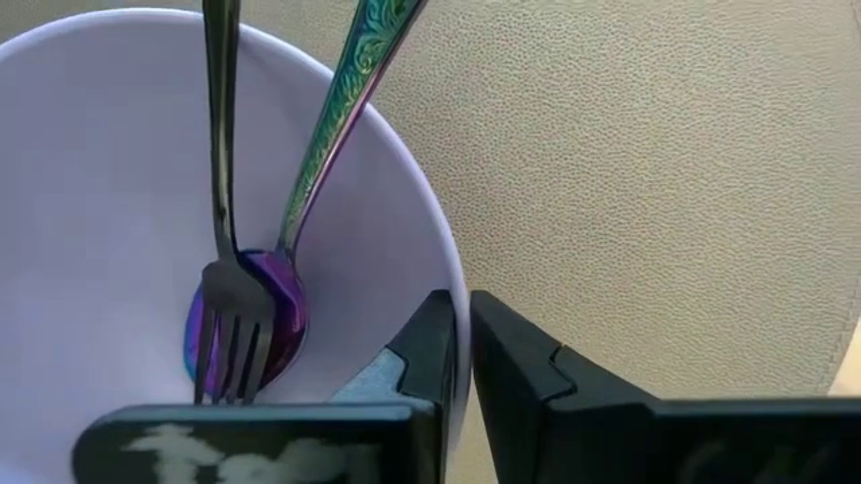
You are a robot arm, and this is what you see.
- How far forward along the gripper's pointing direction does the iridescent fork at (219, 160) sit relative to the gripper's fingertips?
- roughly 0.02 m
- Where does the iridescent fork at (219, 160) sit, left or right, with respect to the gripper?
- left
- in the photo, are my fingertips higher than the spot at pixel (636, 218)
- no
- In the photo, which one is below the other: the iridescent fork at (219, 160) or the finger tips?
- the finger tips
